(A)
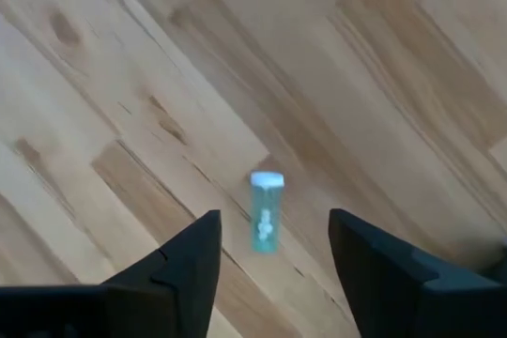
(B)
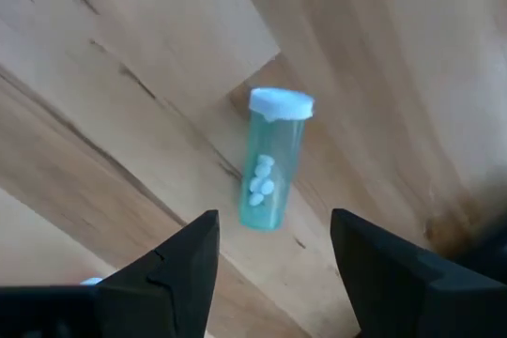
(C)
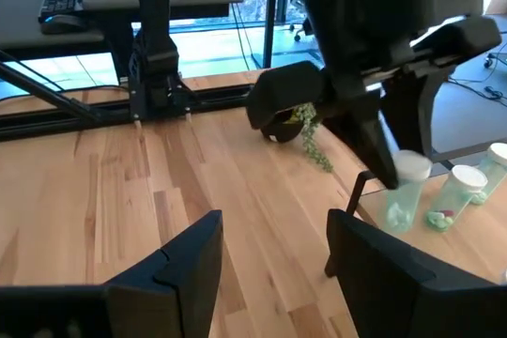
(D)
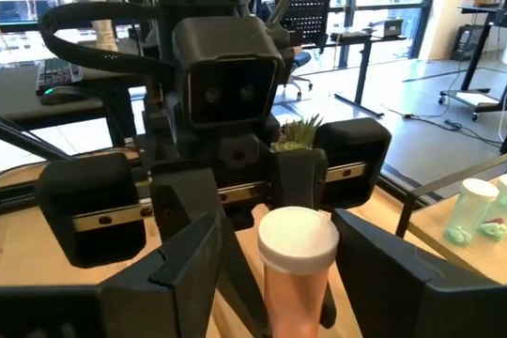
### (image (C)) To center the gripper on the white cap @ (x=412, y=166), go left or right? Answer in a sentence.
Relative to my fingers, the white cap @ (x=412, y=166) is on my right.

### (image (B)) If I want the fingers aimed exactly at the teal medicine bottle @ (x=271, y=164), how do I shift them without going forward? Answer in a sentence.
To face the teal medicine bottle @ (x=271, y=164) head-on, the hand should translate 1 millimeter left and 6 millimeters up.

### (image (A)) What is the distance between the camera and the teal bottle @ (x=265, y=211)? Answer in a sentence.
From the lens, the teal bottle @ (x=265, y=211) is about 269 millimeters away.

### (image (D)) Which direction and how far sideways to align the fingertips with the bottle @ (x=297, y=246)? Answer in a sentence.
The left/right displacement of the bottle @ (x=297, y=246) relative to the tool tip is 4 millimeters right.

